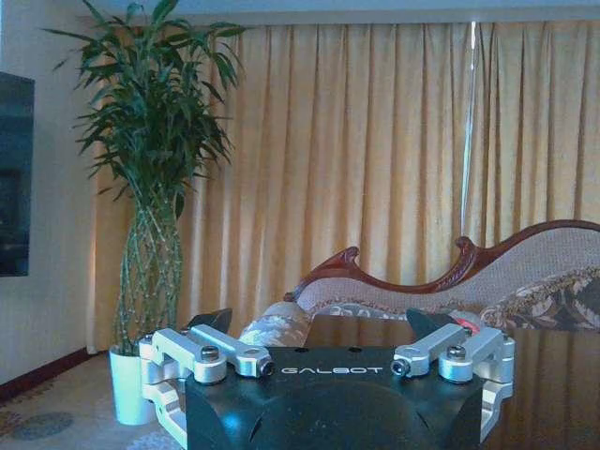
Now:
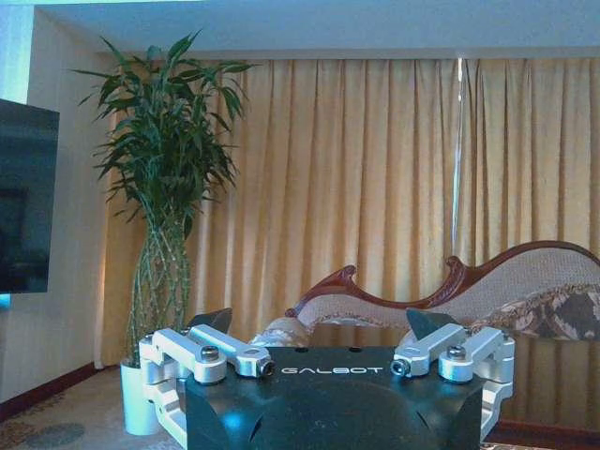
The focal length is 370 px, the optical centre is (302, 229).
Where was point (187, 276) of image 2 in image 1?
[178, 258]
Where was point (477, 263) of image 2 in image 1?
[488, 245]
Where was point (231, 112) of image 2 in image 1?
[224, 82]
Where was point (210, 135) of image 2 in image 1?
[201, 106]
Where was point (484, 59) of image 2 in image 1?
[499, 23]
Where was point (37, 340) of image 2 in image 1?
[22, 326]
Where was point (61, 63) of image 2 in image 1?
[36, 25]
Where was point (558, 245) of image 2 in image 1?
[578, 224]
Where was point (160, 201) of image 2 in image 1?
[148, 177]
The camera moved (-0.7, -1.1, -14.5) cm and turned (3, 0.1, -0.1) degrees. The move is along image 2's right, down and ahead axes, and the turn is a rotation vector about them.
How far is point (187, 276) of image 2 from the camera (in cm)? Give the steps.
Same point in image 1: (178, 258)
Lens distortion: small
Without the rotation = (178, 258) rotated by (-3, -0.1, 0.1) degrees = (177, 277)
Parallax in x = 177 - 187 = -10 px
Pixels from centre = 177 - 302 = -125 px
Depth = (focal length × move right - pixels from centre × move ahead) / parallax = (370 × (-0.7) - (-125) × (-14.5)) / (-10) = (-259 - 1812.5) / (-10) = -2071.5 / (-10) = 207.2 cm
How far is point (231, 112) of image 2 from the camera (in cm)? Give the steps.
Same point in image 1: (224, 82)
Lens distortion: small
Without the rotation = (224, 82) rotated by (-3, -0.1, 0.1) degrees = (225, 104)
Parallax in y = 104 - 112 = -8 px, too small to triangulate
Estimated depth ≈ 234.9 cm
